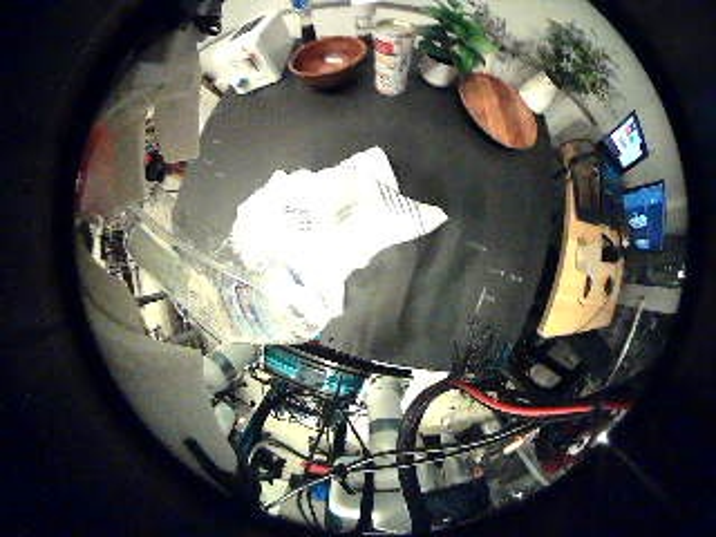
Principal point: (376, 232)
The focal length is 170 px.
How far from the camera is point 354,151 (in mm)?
335

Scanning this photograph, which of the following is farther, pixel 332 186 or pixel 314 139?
pixel 314 139

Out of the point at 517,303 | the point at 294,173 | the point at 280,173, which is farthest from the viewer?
the point at 517,303

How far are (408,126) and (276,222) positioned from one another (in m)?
0.336

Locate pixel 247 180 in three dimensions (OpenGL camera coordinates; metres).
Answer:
(-0.319, 0.111, -0.323)

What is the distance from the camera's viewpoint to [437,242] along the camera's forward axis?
1.080 ft

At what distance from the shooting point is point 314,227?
25.7cm

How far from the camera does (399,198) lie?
28.4cm

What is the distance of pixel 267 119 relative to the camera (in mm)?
333

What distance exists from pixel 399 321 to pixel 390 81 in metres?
0.523

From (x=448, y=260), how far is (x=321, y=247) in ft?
0.815

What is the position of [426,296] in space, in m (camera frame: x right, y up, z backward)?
(0.092, -0.143, -0.322)

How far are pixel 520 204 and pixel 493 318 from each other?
0.289m

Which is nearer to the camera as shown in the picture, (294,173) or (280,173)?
(294,173)

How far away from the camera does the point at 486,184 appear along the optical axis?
34.2cm

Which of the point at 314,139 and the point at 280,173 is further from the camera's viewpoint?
the point at 314,139

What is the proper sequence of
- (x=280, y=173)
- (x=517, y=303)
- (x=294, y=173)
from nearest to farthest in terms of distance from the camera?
1. (x=294, y=173)
2. (x=280, y=173)
3. (x=517, y=303)

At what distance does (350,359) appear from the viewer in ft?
1.365

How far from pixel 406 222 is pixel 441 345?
11.50 inches

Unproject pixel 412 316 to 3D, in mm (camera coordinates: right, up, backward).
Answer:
(65, -186, -318)

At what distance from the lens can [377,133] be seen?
0.339 meters

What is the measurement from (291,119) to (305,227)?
29.1 centimetres

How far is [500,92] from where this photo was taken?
0.327 m
